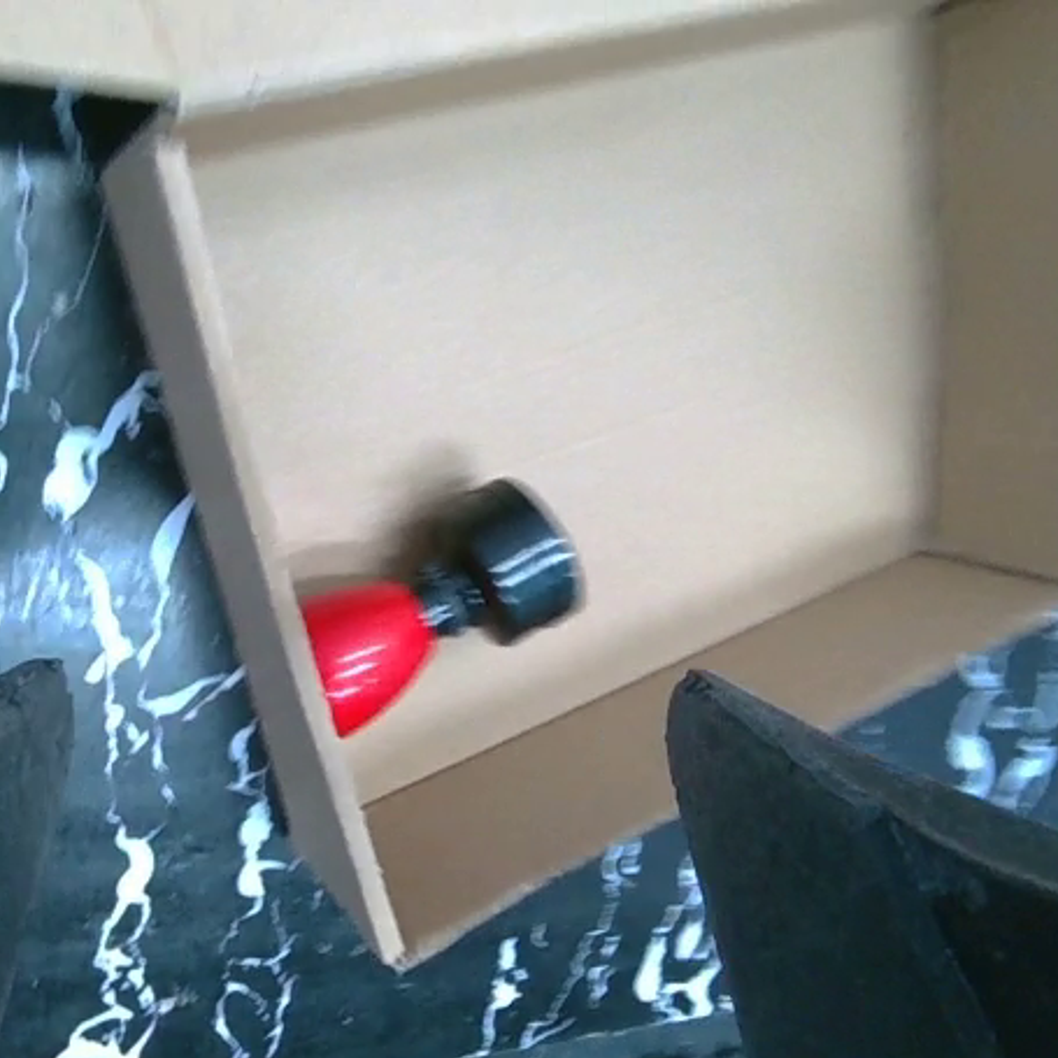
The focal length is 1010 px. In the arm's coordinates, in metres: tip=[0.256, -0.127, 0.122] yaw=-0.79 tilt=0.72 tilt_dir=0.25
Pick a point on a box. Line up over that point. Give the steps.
Box: at (670, 256)
Where the gripper would land: (227, 561)
Error right in the image ≈ 0.143 m
Error up in the image ≈ 0.066 m
Image right, in the arm's axes = (cos(yaw), sin(yaw)) = (cos(-0.79), sin(-0.79)) = (0.704, -0.710)
Image up, in the arm's axes = (-sin(yaw), cos(yaw)) = (0.710, 0.704)
Move = error right · image right + error up · image up = 0.143 · (0.704, -0.710) + 0.066 · (0.710, 0.704) = (0.148, -0.055) m
Goal = tip + move = (0.256, -0.127) + (0.148, -0.055) = (0.404, -0.182) m
Distance to move = √(0.148² + (-0.055)²) = 0.158 m
Lined up before moving (within 0.02 m)? 0.158 ≥ 0.02, so no
